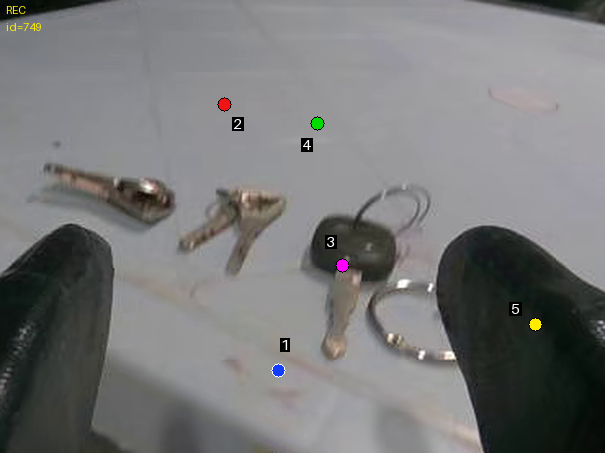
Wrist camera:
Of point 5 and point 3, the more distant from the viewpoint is point 3.
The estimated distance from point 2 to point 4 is 62 mm.
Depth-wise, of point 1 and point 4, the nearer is point 1.
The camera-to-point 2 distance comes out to 421 mm.
